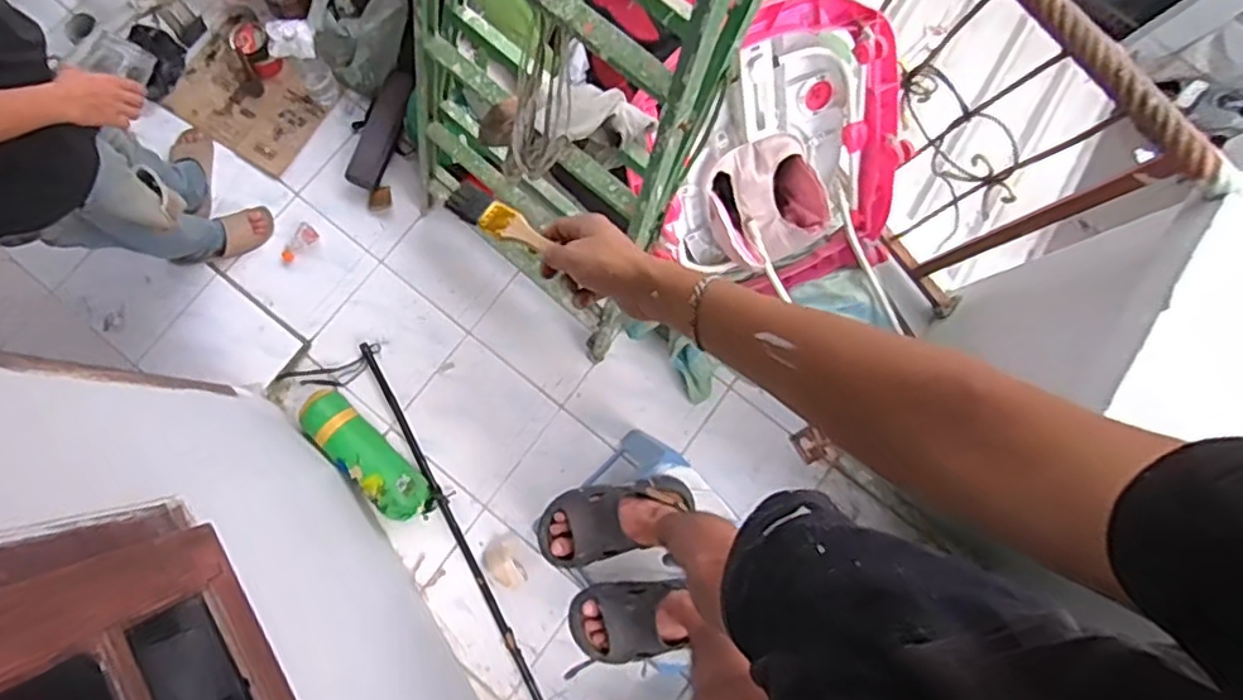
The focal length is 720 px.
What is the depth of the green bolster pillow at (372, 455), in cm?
169.9
